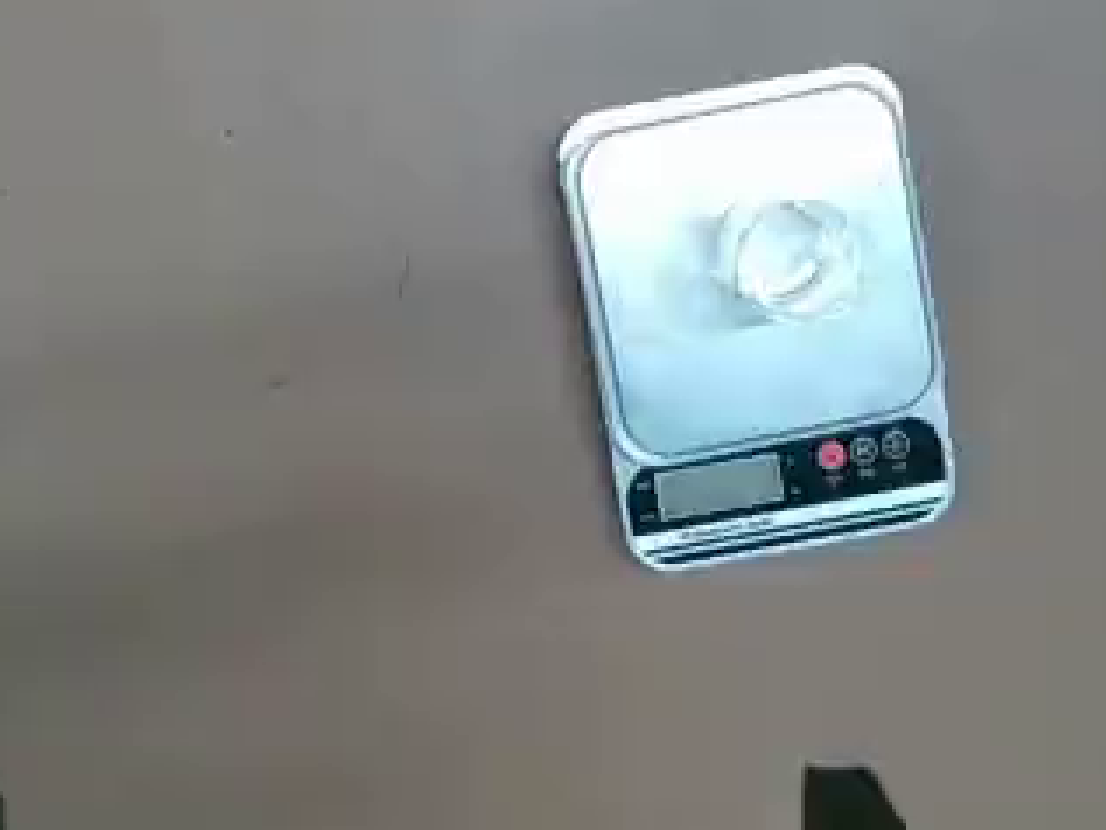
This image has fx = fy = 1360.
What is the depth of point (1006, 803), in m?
0.626
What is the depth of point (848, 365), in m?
0.571
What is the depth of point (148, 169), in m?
0.592
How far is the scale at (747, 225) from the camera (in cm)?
59.0
